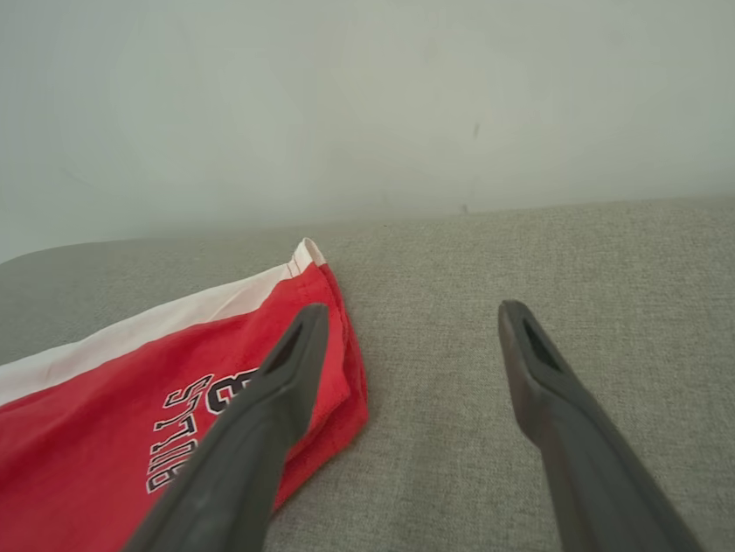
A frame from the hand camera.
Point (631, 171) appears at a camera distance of 348 millimetres.
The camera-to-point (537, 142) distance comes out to 360 millimetres.
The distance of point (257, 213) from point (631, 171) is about 412 millimetres.
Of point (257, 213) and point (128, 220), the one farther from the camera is point (128, 220).
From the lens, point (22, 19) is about 448 millimetres away.
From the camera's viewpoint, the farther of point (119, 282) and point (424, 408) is point (119, 282).
